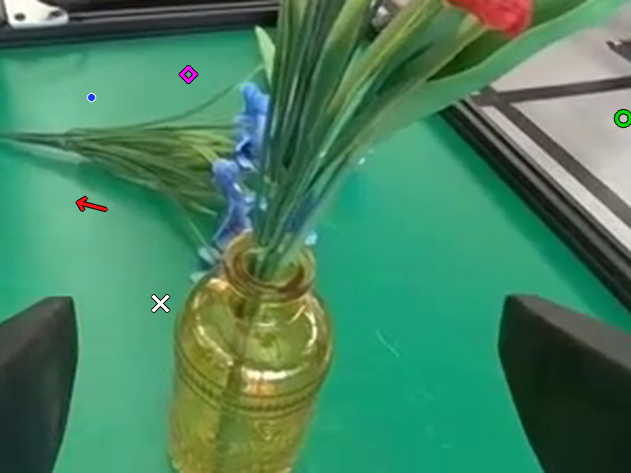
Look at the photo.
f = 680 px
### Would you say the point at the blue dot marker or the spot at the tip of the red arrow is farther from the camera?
point at the blue dot marker

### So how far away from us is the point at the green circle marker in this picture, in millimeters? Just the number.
2393

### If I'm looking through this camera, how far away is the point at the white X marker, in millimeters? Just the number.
379

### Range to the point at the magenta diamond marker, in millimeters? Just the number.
558

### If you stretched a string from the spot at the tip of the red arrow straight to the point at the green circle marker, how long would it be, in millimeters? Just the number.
2313

